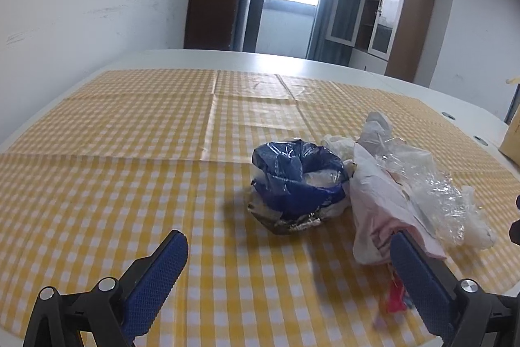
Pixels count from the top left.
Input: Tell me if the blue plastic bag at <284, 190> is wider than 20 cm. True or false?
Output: false
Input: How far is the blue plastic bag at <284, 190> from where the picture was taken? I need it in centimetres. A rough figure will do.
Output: 22
